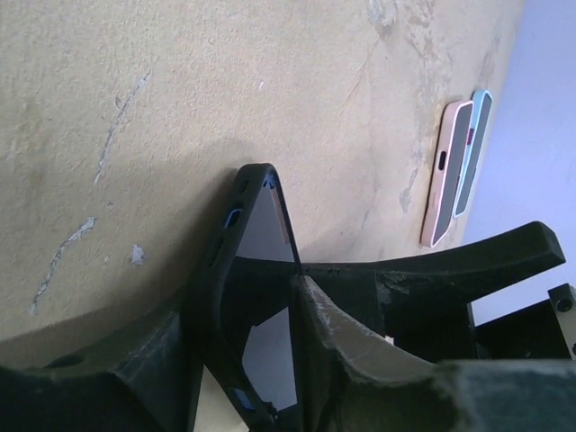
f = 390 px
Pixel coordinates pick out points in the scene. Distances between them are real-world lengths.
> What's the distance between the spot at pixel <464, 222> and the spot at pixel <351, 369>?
Approximately 0.649m.
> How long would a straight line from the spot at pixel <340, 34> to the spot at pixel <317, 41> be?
Around 0.021m, point to point.
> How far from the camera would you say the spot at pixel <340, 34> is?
It's about 0.192m away.
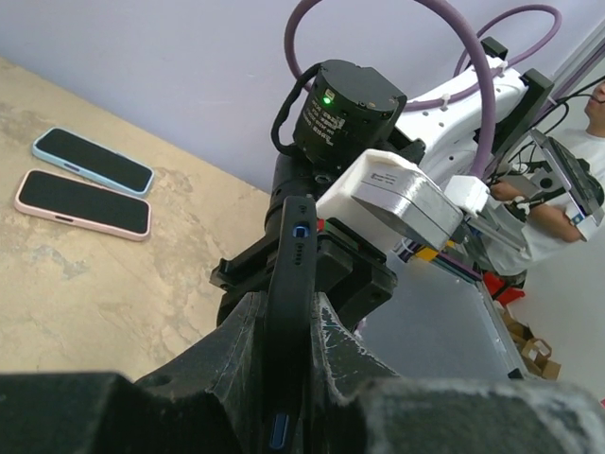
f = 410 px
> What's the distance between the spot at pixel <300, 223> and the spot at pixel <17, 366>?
Approximately 0.350m.
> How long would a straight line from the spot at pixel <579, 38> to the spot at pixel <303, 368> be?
Around 0.828m, point to point.
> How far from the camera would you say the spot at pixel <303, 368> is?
It's about 0.108m away.
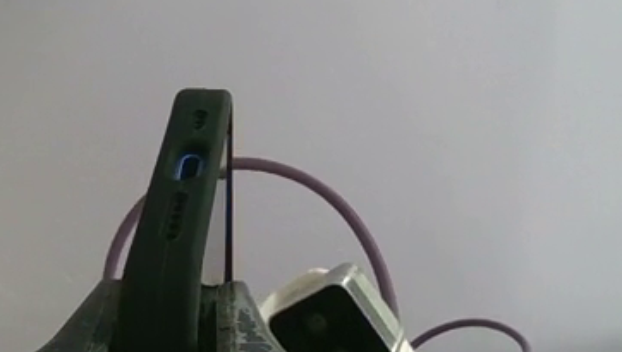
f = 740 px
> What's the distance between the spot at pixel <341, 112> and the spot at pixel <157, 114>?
Approximately 0.205m.
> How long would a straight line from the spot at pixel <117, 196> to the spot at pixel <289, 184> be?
Around 0.189m, point to point.
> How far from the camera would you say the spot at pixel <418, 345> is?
It's about 0.861m away.
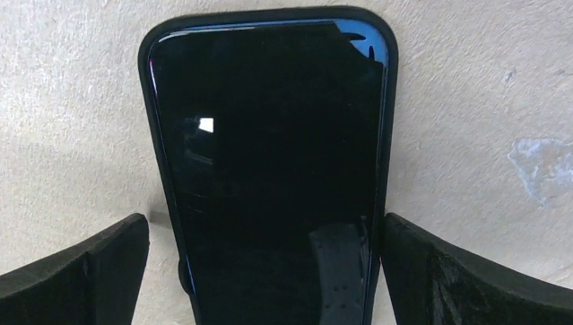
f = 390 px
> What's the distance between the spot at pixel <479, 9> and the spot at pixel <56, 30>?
Approximately 0.127m.
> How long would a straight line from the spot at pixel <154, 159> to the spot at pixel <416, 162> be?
Around 0.094m, point to point.
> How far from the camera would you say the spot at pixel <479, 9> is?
It's about 0.117m away.
